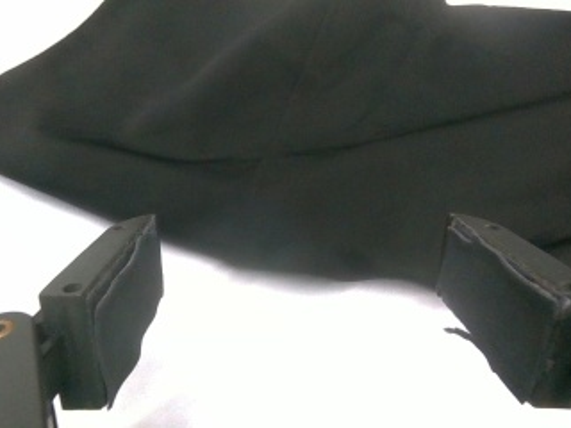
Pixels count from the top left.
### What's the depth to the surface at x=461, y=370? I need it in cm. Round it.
15 cm or so.

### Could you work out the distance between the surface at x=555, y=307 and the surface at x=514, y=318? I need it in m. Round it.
My estimate is 0.01 m.

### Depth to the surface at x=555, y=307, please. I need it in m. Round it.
0.06 m, roughly.

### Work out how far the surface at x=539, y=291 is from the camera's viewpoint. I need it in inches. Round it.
The depth is 3 in.

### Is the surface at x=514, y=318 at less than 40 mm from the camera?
no

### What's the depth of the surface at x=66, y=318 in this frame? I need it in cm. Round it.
I'd say 6 cm.

